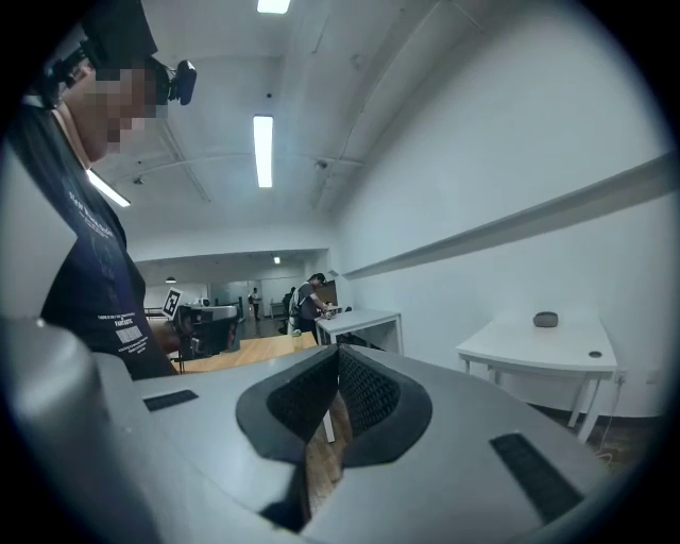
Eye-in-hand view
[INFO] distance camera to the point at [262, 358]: 110.6 centimeters
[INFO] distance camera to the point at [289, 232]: 368.2 centimeters
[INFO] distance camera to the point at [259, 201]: 350.8 centimeters
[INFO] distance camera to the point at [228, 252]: 319.9 centimeters
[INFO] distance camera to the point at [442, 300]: 159.0 centimeters
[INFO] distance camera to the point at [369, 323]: 196.9 centimeters
